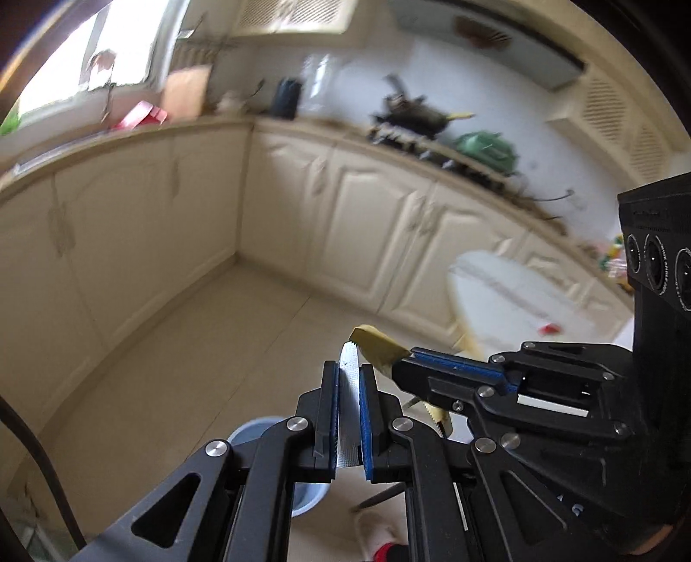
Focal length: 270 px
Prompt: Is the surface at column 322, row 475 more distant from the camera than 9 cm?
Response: No.

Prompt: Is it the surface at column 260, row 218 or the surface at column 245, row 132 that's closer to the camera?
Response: The surface at column 245, row 132.

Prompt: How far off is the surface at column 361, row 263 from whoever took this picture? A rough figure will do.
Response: Around 127 cm.

